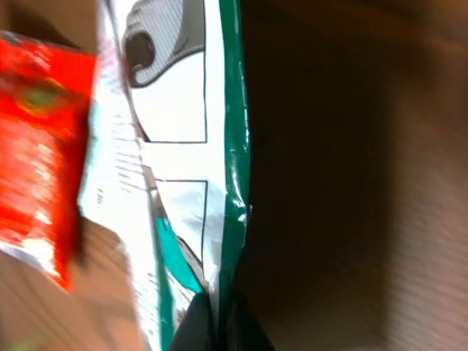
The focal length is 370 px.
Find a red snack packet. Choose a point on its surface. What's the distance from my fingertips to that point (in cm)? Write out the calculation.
Where the fingertips would meet: at (210, 321), depth ~ 9.5 cm
Red snack packet: at (26, 84), depth ~ 23.6 cm
Ahead = object depth - fingertip depth = 23.6 - 9.5 = 14.1 cm
Right of the fingertips ~ -12.0 cm
Down from the fingertips ~ -10.2 cm
Distance = sqrt(ahead**2 + right**2 + down**2) = sqrt(14.1**2 + (-12.0)**2 + (-10.2)**2) = 21.1 cm
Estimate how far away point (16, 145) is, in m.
0.23
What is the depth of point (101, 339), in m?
0.27
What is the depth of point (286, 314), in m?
0.19
